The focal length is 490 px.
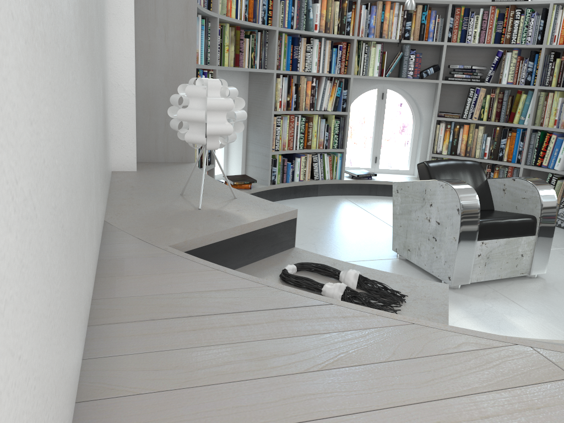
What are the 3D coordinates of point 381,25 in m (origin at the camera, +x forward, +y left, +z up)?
(5.00, -1.02, 1.76)

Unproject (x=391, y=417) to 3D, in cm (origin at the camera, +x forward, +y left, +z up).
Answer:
(84, -19, -38)

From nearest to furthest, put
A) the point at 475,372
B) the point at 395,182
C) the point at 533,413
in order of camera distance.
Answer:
the point at 533,413
the point at 475,372
the point at 395,182

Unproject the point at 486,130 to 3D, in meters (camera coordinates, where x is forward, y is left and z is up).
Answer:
(5.30, -2.22, 0.72)

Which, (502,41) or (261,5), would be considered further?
(502,41)

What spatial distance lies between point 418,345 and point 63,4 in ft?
3.12

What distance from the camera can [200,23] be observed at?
3.49 m

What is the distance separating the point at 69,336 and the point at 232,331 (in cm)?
40

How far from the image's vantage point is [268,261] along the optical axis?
1958mm

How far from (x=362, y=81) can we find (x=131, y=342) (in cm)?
484

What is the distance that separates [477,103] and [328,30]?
5.62 ft

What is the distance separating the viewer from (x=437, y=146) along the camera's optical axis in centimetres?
527

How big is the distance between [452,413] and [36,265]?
0.73 meters

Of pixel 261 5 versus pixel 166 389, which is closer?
pixel 166 389

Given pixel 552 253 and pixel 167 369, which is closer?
pixel 167 369

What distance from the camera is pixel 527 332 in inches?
102

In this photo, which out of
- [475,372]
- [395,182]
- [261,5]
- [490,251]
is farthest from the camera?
[261,5]

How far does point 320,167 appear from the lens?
5.19 metres

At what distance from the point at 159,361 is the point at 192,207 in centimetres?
111

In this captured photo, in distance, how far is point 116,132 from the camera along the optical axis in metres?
2.57

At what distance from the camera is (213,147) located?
2.03 m

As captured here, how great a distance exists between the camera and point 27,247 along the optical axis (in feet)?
1.55

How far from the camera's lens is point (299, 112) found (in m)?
4.86
